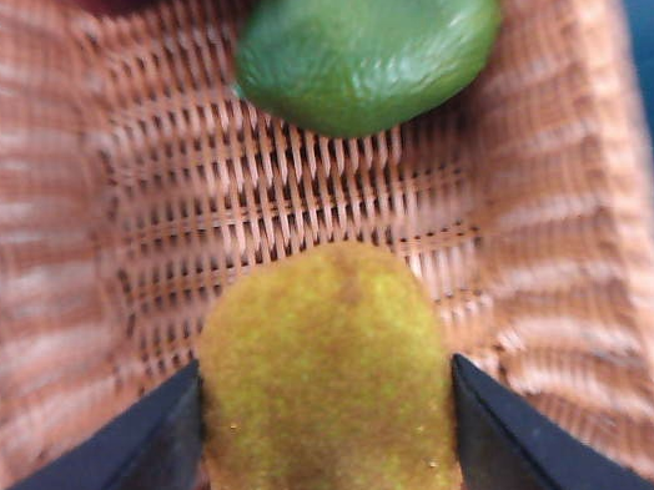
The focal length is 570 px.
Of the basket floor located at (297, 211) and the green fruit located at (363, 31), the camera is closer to the green fruit.
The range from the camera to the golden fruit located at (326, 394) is 104 mm.
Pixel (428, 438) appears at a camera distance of 108 mm.
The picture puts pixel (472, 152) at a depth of 202 mm.
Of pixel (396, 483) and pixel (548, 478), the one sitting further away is pixel (396, 483).
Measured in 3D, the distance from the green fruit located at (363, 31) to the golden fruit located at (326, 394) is 102 mm.
